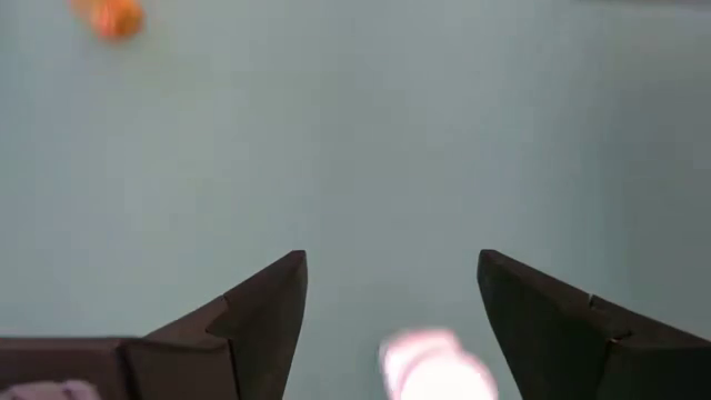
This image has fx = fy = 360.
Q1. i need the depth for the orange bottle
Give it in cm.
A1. 26.8cm

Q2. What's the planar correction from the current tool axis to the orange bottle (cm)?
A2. left by 19.6cm / up by 9.2cm

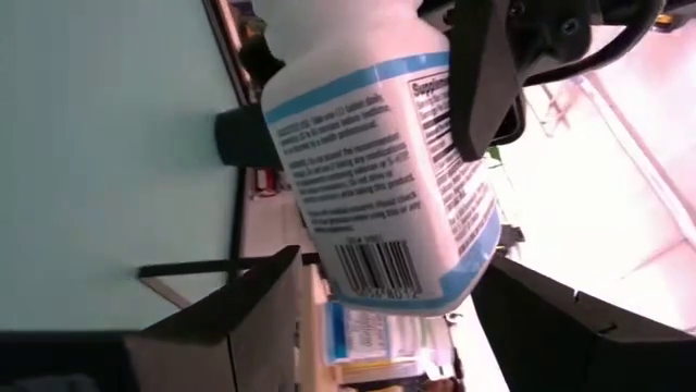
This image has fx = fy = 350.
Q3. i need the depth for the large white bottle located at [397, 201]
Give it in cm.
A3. 8.6cm

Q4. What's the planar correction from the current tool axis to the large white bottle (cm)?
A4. right by 0.1cm / up by 2.5cm

